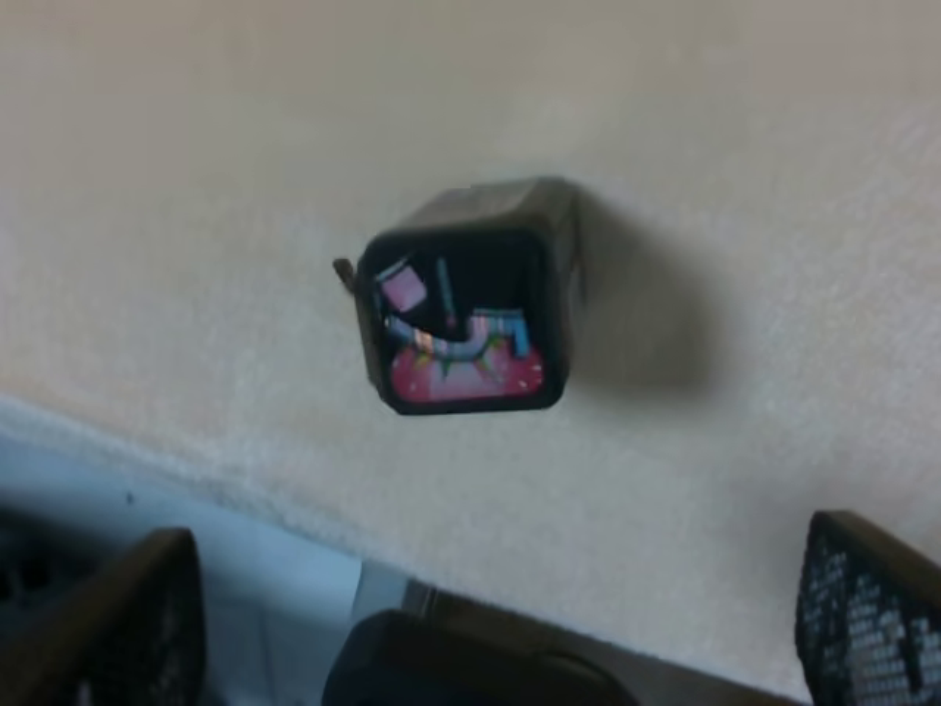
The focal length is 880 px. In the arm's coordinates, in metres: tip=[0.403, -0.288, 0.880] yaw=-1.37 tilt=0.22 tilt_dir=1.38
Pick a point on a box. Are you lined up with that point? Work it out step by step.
Box: pixel (468, 315)
Where the gripper would land: (557, 396)
Offset right in the picture ≈ -0.019 m
Offset up in the picture ≈ 0.017 m
Picture right, in the arm's axes = (cos(yaw), sin(yaw)) = (cos(-1.37), sin(-1.37)) = (0.199, -0.980)
Picture up, in the arm's axes = (-sin(yaw), cos(yaw)) = (0.980, 0.199)
Move = offset right × picture right + offset up × picture up = -0.019 × (0.199, -0.980) + 0.017 × (0.980, 0.199) = (0.013, 0.022) m
New position = tip + move = (0.403, -0.288) + (0.013, 0.022) = (0.416, -0.266) m
Length of the move = √(0.013² + 0.022²) = 0.026 m
Lined up (within 0.02 m)? 0.026 ≥ 0.02, so no
